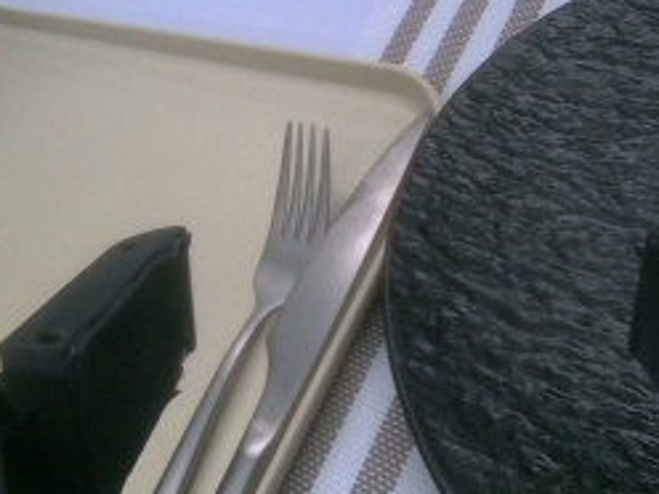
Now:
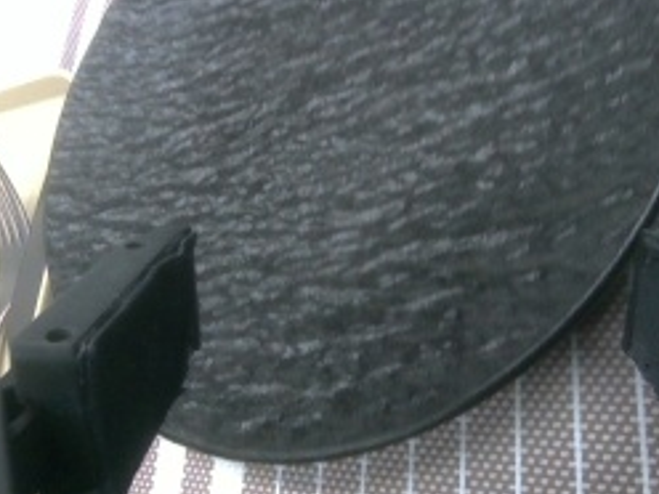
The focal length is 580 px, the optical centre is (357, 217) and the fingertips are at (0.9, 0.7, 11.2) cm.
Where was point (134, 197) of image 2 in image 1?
[498, 270]
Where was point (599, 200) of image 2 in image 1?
out of view
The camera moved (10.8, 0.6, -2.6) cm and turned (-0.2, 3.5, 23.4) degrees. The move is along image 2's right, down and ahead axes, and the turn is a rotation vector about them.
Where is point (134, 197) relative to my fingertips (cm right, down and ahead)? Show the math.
In image 1: (498, 270)
Lens distortion: small
Corrected for the turn = (498, 270) rotated by (0.2, -3.5, -23.4) degrees = (471, 215)
Disparity in x = 471 - 134 = 337 px
Pixels from centre = 471 - 357 = 114 px
Depth = (focal length * move right - pixels from centre * move ahead) / disparity = (580 * 10.8 - 114 * (-2.6)) / 337 = (6264 - (-296.4)) / 337 = 6560.4 / 337 = 19.5 cm
Right of the camera = (x - centre x) * depth / focal length = (134 - 357) * 19.5 / 580 = -7.5 cm
Down from the camera = (y - centre y) * depth / focal length = (197 - 217) * 19.5 / 580 = -0.7 cm
From the fingertips = (right, down, depth) - fingertips = (-7.5, -0.7, 19.5) - (0.9, 0.7, 11.2) = (-8.4, -1.4, 8.3) cm
Is that point where the fingertips would close? no
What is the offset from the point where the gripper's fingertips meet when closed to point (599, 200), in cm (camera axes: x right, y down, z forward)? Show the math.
In image 1: out of view, so can't triangulate
Depth by eye ~ 12.1 cm
Right of the camera = (x - centre x) * depth / focal length = (599 - 357) * 12.1 / 580 = 5.0 cm
Down from the camera = (y - centre y) * depth / focal length = (200 - 217) * 12.1 / 580 = -0.4 cm
From the fingertips = (right, down, depth) - fingertips = (5.0, -0.4, 12.1) - (0.9, 0.7, 11.2) = (4.1, -1.1, 0.9) cm
Is that point where the fingertips would close? maybe
